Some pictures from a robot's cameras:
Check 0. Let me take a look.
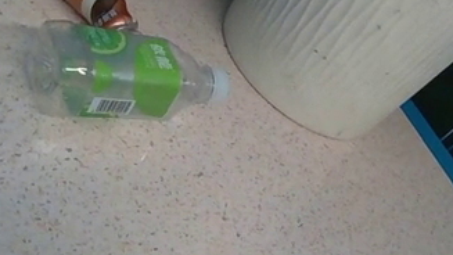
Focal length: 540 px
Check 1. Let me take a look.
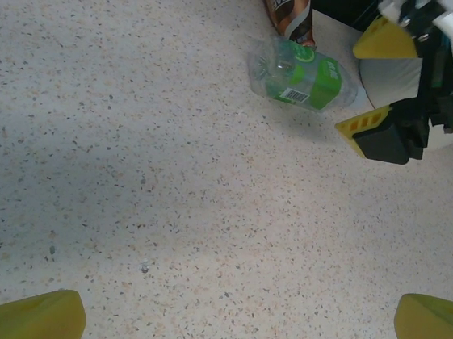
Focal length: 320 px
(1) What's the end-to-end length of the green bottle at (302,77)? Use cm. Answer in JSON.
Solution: {"answer_cm": 14.3}
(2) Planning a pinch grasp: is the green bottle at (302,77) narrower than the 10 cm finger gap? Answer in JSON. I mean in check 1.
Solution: {"answer": true}
